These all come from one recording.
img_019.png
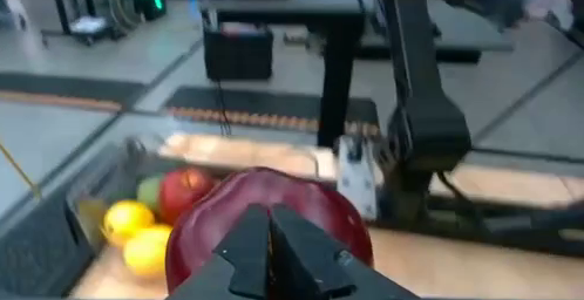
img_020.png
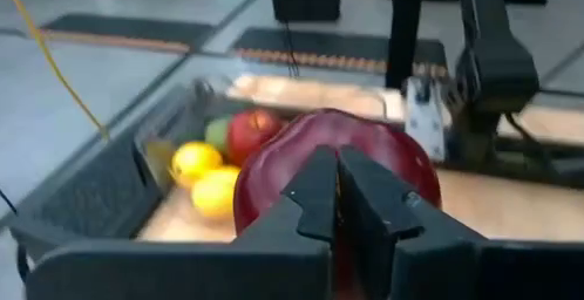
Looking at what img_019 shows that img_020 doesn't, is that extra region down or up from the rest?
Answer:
up
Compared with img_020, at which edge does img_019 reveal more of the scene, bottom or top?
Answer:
top
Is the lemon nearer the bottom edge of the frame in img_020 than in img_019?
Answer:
no
